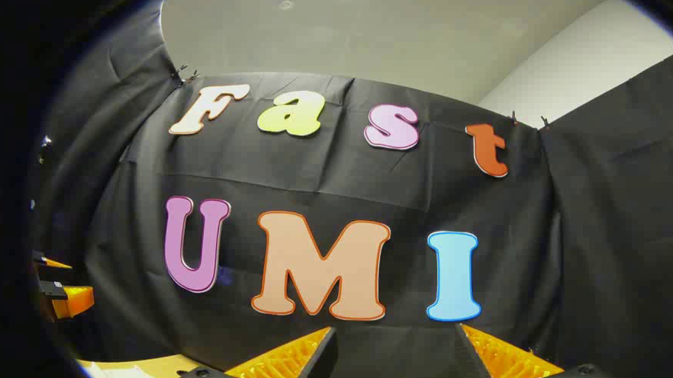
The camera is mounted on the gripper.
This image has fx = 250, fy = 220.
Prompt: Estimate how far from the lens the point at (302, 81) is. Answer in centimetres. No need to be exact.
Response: 103 cm

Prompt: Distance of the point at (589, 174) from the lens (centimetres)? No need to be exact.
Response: 66 cm

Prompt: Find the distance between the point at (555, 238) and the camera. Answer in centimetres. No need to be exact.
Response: 68 cm

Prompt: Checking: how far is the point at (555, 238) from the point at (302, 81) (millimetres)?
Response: 1341 mm

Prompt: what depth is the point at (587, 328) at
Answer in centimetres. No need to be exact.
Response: 36 cm

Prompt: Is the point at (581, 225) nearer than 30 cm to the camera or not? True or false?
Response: false

